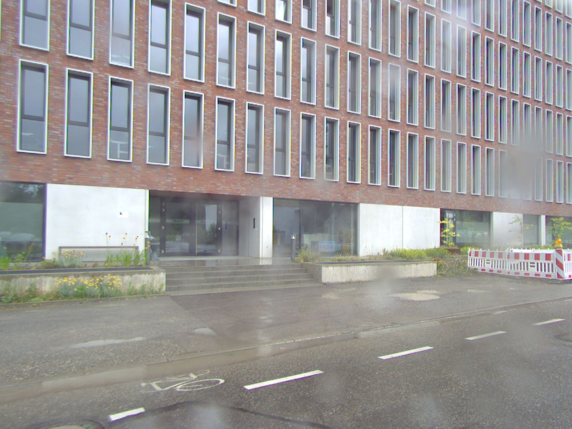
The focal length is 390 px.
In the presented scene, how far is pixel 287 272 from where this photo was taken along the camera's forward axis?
43.1ft

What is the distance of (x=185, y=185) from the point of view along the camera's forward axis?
1541 centimetres

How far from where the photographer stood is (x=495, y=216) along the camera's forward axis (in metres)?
25.2

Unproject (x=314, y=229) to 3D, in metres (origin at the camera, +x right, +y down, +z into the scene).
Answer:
(1.55, 0.79, 21.13)

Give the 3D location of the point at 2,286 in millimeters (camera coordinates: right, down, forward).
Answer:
(-6377, 1557, 8645)

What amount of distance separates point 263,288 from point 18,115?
10.0 metres

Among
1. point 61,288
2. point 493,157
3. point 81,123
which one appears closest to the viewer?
point 61,288

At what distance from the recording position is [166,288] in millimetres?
10655

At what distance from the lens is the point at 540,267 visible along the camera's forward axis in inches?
578

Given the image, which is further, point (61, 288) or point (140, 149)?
point (140, 149)

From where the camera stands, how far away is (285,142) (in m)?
17.7

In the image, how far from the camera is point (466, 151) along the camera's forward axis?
2383cm

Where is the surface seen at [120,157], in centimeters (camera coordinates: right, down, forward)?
(-604, -201, 1415)

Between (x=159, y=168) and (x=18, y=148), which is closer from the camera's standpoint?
(x=18, y=148)

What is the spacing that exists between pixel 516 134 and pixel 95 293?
27.3m

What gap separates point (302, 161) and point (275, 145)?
171cm

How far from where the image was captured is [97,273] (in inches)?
381

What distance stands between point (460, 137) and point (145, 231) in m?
19.3

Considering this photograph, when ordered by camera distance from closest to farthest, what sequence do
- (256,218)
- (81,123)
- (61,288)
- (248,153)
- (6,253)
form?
(61,288) < (6,253) < (81,123) < (256,218) < (248,153)

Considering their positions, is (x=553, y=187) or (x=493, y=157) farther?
(x=553, y=187)

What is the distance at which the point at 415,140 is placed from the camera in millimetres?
21669

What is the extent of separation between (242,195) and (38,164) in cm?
825

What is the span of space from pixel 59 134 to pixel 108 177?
6.68ft
